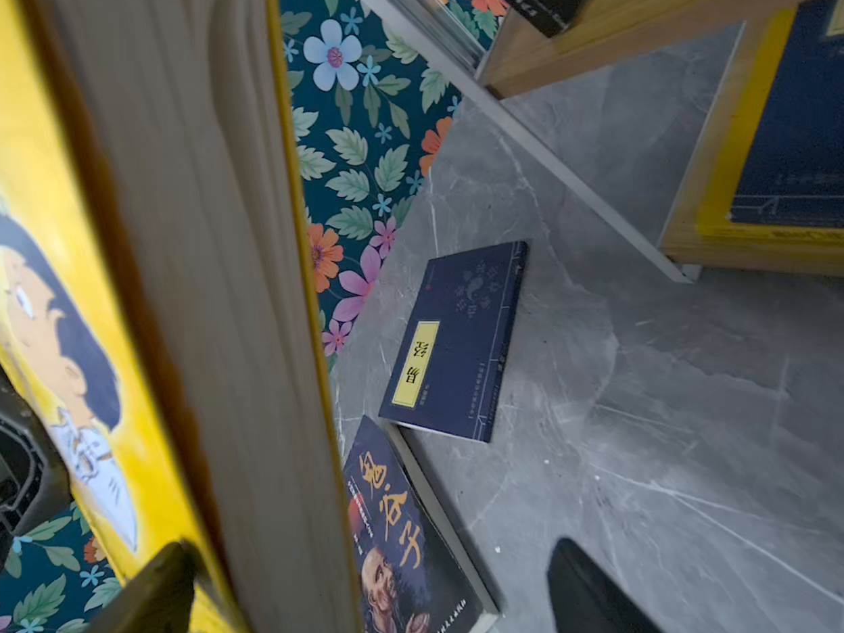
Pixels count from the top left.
> If the image is covered over from the top downward, is the portrait book at pixel 427,604 hidden before the navy book at pixel 441,395?
no
> A shout from the camera bounces off each object. Which of the yellow book at pixel 49,102 or the portrait book at pixel 427,604 sends its echo back slower?
the portrait book
> If the yellow book at pixel 49,102 were stacked directly on top of the portrait book at pixel 427,604, which way would the yellow book at pixel 49,102 have to shift sideways in the image: left or right?
right
> If a vertical line swept across the image from left to right, which would it hit last: the yellow book at pixel 49,102 or the navy book at pixel 441,395?
the navy book
> Working up from the photo's lower edge, would the navy book at pixel 441,395 be met later than the portrait book at pixel 427,604?
yes
> Which direction, left or right, do you sweep the navy book at pixel 441,395 to get it farther from the gripper, as the camera sees it?
right
